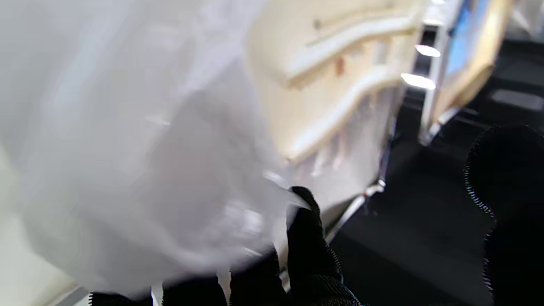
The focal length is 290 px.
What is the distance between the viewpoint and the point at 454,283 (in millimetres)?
2196

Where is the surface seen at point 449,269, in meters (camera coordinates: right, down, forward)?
(1.390, 0.912, 2.273)

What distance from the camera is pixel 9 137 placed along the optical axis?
0.29 meters

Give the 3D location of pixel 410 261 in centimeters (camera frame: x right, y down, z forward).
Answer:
(112.1, 87.3, 234.3)

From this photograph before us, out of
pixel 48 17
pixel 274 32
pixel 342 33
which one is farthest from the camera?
pixel 342 33

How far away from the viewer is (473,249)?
2377mm

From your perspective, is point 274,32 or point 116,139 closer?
point 116,139

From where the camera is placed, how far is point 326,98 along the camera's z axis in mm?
744

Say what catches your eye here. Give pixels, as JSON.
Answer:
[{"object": "bag", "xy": [127, 150]}]

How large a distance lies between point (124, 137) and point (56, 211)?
0.382 feet

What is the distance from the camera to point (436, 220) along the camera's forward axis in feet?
8.58

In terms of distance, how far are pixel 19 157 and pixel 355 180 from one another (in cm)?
99.2

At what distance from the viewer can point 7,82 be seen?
0.28m

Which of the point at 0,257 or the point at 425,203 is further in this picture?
the point at 425,203

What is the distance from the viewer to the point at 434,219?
8.615 feet

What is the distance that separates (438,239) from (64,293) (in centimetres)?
274.5

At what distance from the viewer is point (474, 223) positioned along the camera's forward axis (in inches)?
100.21

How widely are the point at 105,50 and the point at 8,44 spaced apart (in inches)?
3.41
